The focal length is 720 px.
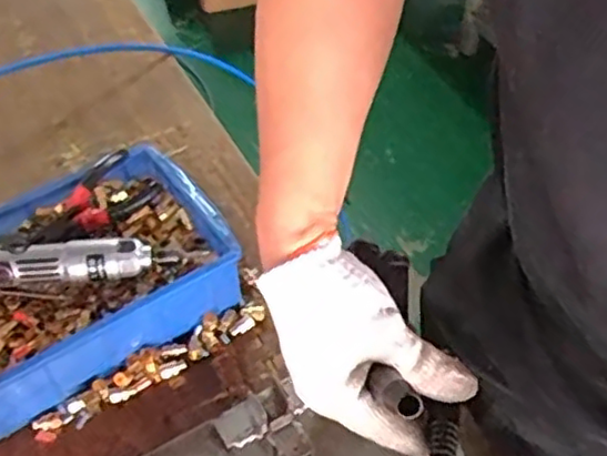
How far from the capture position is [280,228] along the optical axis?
1.443ft

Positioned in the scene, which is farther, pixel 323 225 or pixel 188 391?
pixel 188 391

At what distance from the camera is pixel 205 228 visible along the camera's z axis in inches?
27.53

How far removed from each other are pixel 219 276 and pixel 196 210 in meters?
0.08

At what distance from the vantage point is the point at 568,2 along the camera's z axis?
0.29m

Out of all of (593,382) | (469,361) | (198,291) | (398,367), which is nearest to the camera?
(398,367)

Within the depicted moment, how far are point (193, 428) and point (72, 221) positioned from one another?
0.779ft

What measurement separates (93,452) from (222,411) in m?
0.12

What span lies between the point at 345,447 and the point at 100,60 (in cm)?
67.3

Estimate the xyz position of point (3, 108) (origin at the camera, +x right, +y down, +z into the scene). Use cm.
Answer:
(-40.7, -16.3, 96.6)

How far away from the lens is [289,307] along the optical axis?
0.44m

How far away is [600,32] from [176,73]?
78.4 cm

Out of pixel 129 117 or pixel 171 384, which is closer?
pixel 171 384

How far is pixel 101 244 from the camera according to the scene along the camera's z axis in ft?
2.12

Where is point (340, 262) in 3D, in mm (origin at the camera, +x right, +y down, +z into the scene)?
(22, 21, 434)

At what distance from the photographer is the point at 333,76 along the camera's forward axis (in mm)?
447

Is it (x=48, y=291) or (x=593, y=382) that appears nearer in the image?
(x=593, y=382)

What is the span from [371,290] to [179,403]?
296mm

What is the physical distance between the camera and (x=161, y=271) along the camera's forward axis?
0.67 m

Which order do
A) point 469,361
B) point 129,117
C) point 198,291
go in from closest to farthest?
point 469,361 → point 198,291 → point 129,117

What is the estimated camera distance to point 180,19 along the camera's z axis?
2.33 meters

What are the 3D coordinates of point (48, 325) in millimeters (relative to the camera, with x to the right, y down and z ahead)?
(-238, 91, 666)

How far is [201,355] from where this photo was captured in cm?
68.0
